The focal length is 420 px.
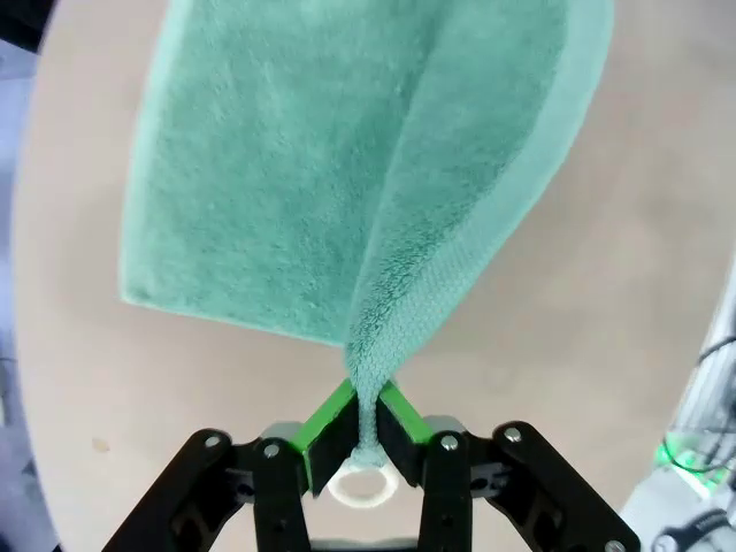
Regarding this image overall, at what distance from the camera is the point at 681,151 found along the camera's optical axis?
23.5cm

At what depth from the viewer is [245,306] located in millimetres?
268

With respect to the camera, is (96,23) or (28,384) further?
(28,384)

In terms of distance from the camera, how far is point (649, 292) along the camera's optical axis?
0.857 ft

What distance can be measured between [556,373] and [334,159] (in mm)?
213

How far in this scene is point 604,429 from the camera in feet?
0.950

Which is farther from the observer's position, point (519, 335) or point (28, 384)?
point (28, 384)

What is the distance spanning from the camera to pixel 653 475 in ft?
1.464

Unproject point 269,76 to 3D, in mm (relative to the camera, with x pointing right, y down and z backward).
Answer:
(-60, -129, -232)

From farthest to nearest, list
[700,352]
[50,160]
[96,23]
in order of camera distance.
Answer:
[700,352] → [50,160] → [96,23]

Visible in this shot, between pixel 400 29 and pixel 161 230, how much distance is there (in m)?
0.203

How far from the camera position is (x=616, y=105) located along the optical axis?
23.0 cm

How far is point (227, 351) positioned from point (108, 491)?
224mm

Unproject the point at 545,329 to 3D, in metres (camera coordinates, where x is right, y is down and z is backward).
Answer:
(0.123, 0.031, -0.269)

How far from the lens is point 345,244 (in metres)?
0.257

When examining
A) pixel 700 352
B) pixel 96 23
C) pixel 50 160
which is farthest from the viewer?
pixel 700 352

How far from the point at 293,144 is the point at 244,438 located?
21.5cm

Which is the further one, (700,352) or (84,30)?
(700,352)

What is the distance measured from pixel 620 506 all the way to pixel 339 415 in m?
0.359

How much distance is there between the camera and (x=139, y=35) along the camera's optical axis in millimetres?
224

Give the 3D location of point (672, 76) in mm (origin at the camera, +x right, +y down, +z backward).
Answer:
(227, -154, -221)

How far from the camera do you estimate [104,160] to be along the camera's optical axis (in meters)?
0.246

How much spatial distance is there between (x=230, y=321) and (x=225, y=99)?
0.479 feet
